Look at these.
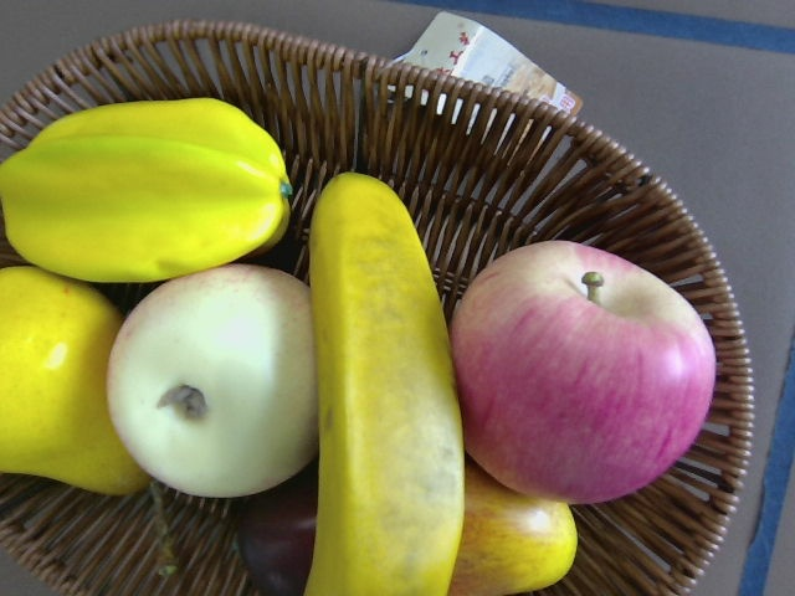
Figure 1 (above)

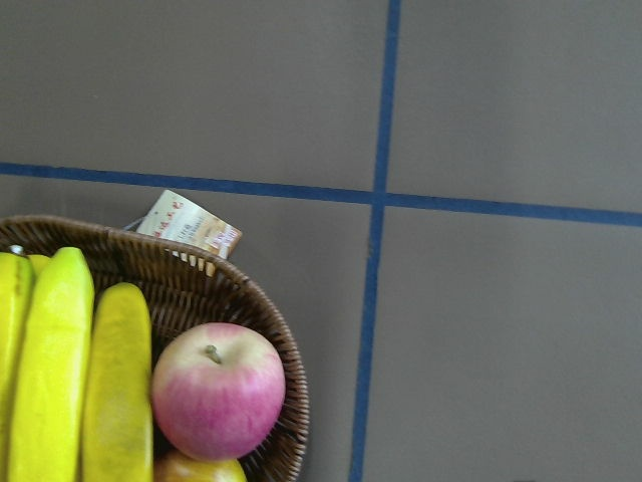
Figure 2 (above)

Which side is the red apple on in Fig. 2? left
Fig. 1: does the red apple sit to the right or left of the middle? right
